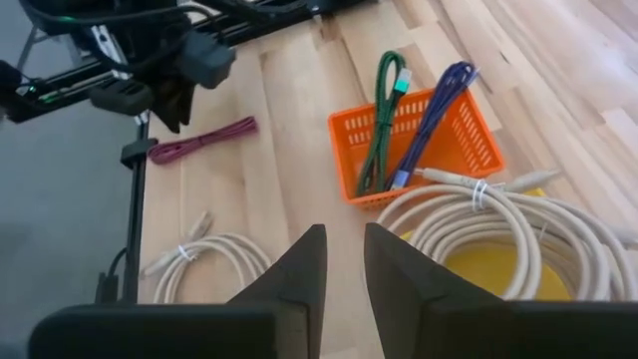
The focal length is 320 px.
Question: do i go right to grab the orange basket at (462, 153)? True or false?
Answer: True.

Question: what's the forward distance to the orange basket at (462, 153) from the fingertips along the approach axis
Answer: Around 256 millimeters to go.

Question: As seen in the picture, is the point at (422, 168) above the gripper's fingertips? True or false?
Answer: True.

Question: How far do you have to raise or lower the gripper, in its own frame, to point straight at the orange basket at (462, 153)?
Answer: Move 41 millimeters down.

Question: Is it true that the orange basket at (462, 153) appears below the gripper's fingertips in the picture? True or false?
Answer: False.

